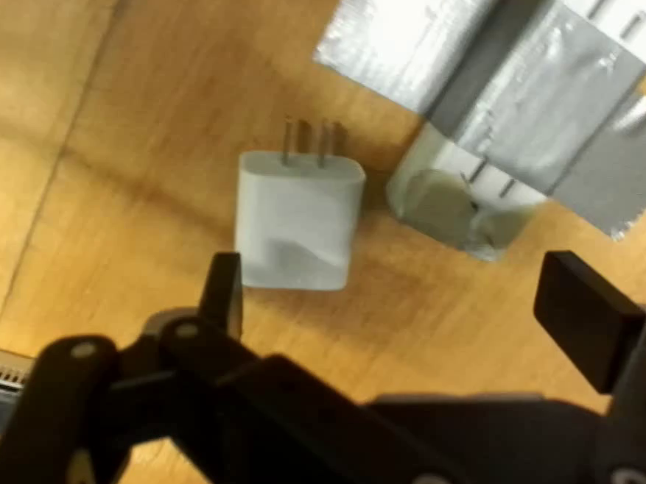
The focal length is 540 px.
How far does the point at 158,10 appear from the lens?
16.9cm

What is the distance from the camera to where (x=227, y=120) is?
0.187m

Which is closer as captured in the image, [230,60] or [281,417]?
[281,417]

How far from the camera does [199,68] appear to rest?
0.178 meters

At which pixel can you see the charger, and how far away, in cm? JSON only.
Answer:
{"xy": [300, 217], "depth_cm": 17.6}

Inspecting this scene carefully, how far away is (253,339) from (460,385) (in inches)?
3.96

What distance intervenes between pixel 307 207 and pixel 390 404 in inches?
3.65

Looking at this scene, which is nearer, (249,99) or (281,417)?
(281,417)

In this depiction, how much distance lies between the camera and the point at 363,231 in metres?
0.213

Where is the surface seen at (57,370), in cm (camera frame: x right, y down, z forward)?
(-4.8, 2.3, 9.6)

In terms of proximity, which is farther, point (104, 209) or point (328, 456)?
point (104, 209)

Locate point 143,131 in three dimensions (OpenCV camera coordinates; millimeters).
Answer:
(-62, -38, 185)

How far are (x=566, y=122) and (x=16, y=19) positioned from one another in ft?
0.565

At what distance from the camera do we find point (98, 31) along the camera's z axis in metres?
0.169

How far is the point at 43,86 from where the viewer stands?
175mm

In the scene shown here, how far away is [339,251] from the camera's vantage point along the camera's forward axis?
0.601 feet

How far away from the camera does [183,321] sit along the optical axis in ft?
0.369

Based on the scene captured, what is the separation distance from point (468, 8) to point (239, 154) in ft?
0.295
